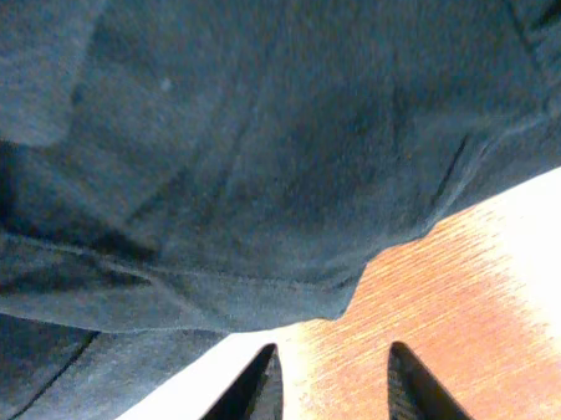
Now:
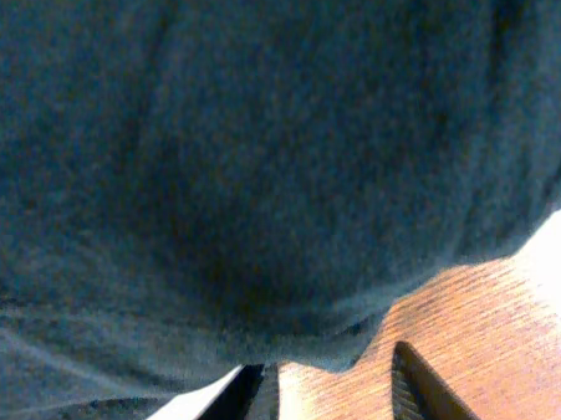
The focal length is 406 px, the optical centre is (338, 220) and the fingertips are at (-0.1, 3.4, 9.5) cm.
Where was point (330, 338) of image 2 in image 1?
[325, 290]
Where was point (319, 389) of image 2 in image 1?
[320, 336]
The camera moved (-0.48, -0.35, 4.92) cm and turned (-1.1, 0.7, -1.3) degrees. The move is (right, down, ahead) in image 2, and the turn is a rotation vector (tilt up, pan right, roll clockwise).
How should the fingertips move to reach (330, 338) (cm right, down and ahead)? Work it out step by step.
Match in image 1: (325, 290)
Lens distortion: small
Without the rotation = (325, 290) rotated by (1.1, -0.7, 1.3) degrees = (319, 282)
Shift in y = 282 − 338 = -56 px
Pixels from centre = 282 − 220 = 62 px
Depth = (focal length × move down − pixels from centre × move ahead) ÷ shift = (406 × (-0.35) − 62 × 4.92) ÷ (-56) = (-142.1 − 305.04) ÷ (-56) = -447.14 ÷ (-56) = 8.0 cm
Right of the camera = (x − centre x) × depth ÷ focal length = (330 − 338) × 8.0 ÷ 406 = -0.2 cm
Down from the camera = (y − centre y) × depth ÷ focal length = (338 − 220) × 8.0 ÷ 406 = 2.3 cm
Offset = (right, down, depth) − fingertips = (-0.2, 2.3, 8.0) − (-0.1, 3.4, 9.5) = (-0.1, -1.1, -1.5) cm
Would closing now pinch that exact spot? maybe
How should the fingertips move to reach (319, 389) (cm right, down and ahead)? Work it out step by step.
Match in image 1: (320, 336)
Lens distortion: small
Without the rotation = (320, 336) rotated by (1.1, -0.7, 1.3) degrees = (313, 327)
Shift in y = 327 − 389 = -62 px
Pixels from centre = 327 − 220 = 107 px
Depth = (focal length × move down − pixels from centre × move ahead) ÷ shift = (406 × (-0.35) − 107 × 4.92) ÷ (-62) = (-142.1 − 526.44) ÷ (-62) = -668.54 ÷ (-62) = 10.8 cm
Right of the camera = (x − centre x) × depth ÷ focal length = (319 − 338) × 10.8 ÷ 406 = -0.5 cm
Down from the camera = (y − centre y) × depth ÷ focal length = (389 − 220) × 10.8 ÷ 406 = 4.5 cm
Offset = (right, down, depth) − fingertips = (-0.5, 4.5, 10.8) − (-0.1, 3.4, 9.5) = (-0.4, 1.1, 1.3) cm
Would closing now pinch that exact spot? maybe
